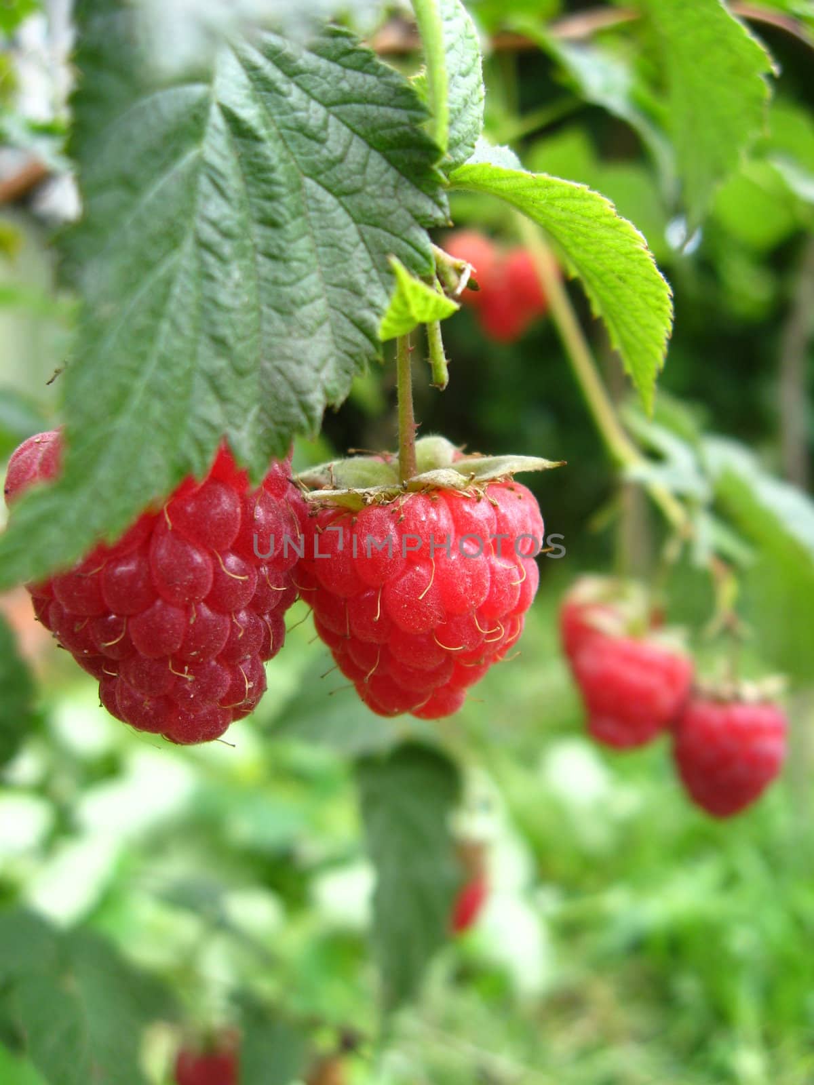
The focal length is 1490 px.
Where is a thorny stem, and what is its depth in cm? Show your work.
Pixel: (593, 377)
Endpoints: (517, 216), (684, 535)
Size in the image = √((684 - 517)² + (535 - 216)²) = 360 px
True size ≈ 4.9 cm
Depth = focal length × true size / size in the image = 1490 × 4.9 / 360 = 20.3 cm
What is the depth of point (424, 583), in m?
0.123
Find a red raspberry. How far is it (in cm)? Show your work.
Pixel: (422, 590)
Endpoints: (334, 656), (537, 506)
Size in the image = √((537 - 334)² + (656 - 506)²) = 252 px
True size ≈ 2.1 cm
Depth = focal length × true size / size in the image = 1490 × 2.1 / 252 = 12.4 cm
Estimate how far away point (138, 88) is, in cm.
10.3
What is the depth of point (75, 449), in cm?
10.1
